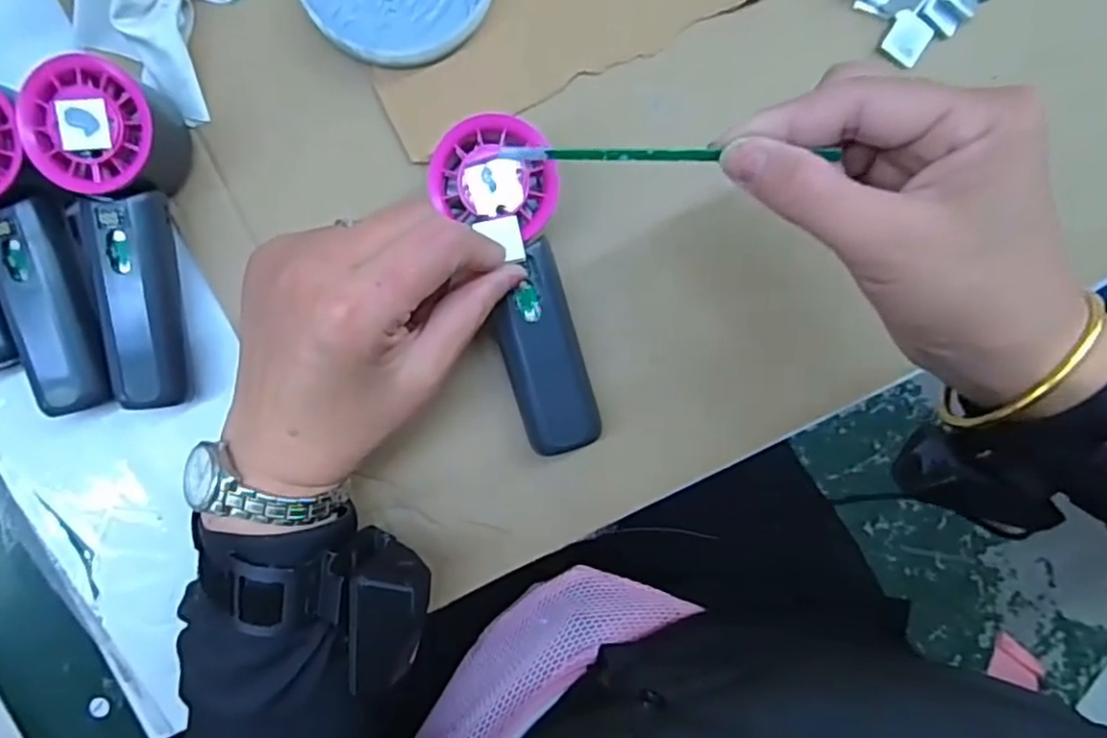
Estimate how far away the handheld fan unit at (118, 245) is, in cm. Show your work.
Edges: (58, 55), (185, 401)
Real span ≈ 17.9 cm
Apparent span = √((185 - 58)² + (401 - 55)²) = 369 px
Focal length ≈ 690 px
Distance from the camera = focal length × real span / apparent span = 690 × 17.9 / 369 = 33.5 cm
